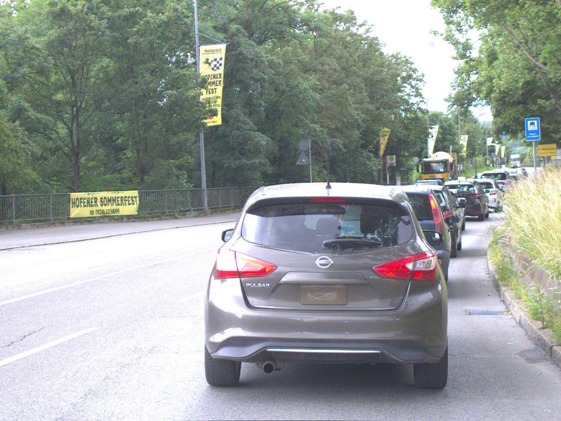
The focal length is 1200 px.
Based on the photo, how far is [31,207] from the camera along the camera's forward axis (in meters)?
47.6

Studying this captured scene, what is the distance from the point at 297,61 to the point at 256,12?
20.8 feet

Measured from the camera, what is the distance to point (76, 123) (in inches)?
1959

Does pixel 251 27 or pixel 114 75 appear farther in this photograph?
pixel 251 27

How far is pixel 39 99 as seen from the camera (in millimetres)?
48301

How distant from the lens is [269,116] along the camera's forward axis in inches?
2530

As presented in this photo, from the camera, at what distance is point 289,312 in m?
8.24

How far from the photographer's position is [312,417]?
800cm

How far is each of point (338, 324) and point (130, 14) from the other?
42.9 meters

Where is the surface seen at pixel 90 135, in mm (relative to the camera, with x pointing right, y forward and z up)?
(-7718, 48824, 3032)

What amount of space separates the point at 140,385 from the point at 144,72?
42832 mm

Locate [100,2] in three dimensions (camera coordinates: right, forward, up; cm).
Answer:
(-750, 4986, 858)

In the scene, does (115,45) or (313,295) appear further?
(115,45)

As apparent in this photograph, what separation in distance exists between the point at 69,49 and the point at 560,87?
2014 centimetres

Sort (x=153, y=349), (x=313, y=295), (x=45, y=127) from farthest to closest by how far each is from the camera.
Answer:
1. (x=45, y=127)
2. (x=153, y=349)
3. (x=313, y=295)

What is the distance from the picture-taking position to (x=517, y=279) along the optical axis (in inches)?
662

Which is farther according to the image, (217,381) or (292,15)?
(292,15)

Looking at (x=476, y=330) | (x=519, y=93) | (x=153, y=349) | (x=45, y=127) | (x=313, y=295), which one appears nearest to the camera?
(x=313, y=295)

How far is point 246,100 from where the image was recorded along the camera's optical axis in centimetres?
5909

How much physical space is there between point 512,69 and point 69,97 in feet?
73.2

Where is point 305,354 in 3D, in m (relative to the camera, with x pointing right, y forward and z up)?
(0.17, 8.12, -0.96)

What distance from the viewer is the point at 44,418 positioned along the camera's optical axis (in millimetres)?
7871

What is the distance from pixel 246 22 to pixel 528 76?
1596 cm
